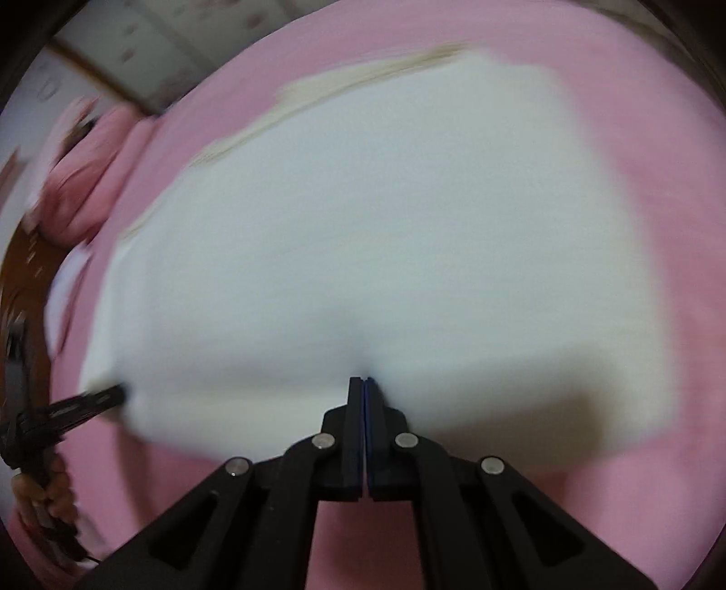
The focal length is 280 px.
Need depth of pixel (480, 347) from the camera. 11.5 cm
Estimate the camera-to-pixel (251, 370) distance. 16.1 cm
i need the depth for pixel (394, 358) 13.0 cm
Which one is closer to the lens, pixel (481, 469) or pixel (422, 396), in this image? pixel (481, 469)
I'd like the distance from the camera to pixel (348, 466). 7.1 cm
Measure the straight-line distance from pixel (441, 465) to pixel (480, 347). 6.3 cm
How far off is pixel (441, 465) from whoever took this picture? 6.7 cm
